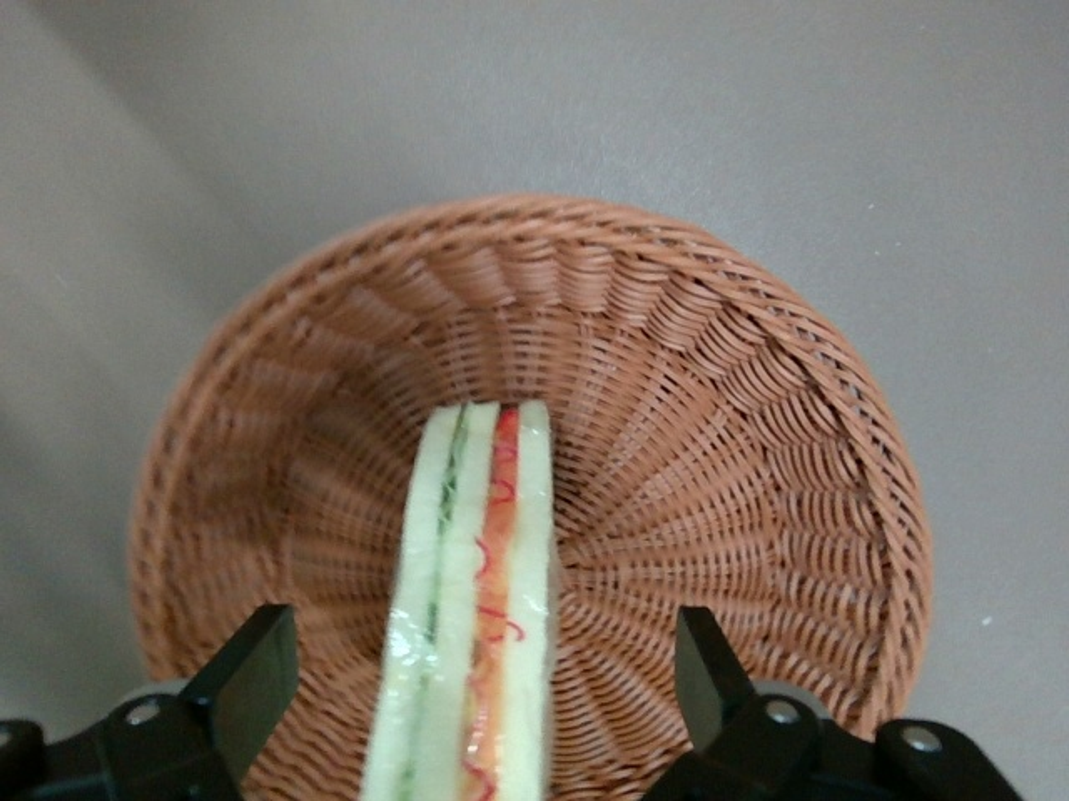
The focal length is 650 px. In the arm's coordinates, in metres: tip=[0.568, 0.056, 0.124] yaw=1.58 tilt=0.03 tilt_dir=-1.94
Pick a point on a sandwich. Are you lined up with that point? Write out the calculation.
Sandwich: pixel (476, 569)
Going straight down, the gripper lands at: (505, 544)
Error right in the image ≈ -0.010 m
Error up in the image ≈ -0.008 m
Image right, in the arm's axes = (cos(yaw), sin(yaw)) = (cos(1.58), sin(1.58)) = (-0.009, 1.000)
Image up, in the arm's axes = (-sin(yaw), cos(yaw)) = (-1.000, -0.009)
Move = error right * image right + error up * image up = -0.010 * (-0.009, 1.000) + (-0.008) * (-1.000, -0.009) = (0.008, -0.010) m
New position = tip + move = (0.568, 0.056) + (0.008, -0.010) = (0.576, 0.046) m
Length of the move = sqrt(0.008^2 + (-0.010)^2) = 0.013 m
Lined up (within 0.02 m)? 0.013 < 0.02, so yes
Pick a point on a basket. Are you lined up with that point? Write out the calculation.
Basket: pixel (719, 351)
Going straight down, the gripper lands at: (505, 544)
Error right in the image ≈ 0.079 m
Error up in the image ≈ 0.059 m
Image right, in the arm's axes = (cos(yaw), sin(yaw)) = (cos(1.58), sin(1.58)) = (-0.009, 1.000)
Image up, in the arm's axes = (-sin(yaw), cos(yaw)) = (-1.000, -0.009)
Move = error right * image right + error up * image up = 0.079 * (-0.009, 1.000) + 0.059 * (-1.000, -0.009) = (-0.060, 0.078) m
New position = tip + move = (0.568, 0.056) + (-0.060, 0.078) = (0.508, 0.134) m
Length of the move = sqrt((-0.060)^2 + 0.078^2) = 0.098 m
Lined up (within 0.02 m)? 0.098 >= 0.02, so no
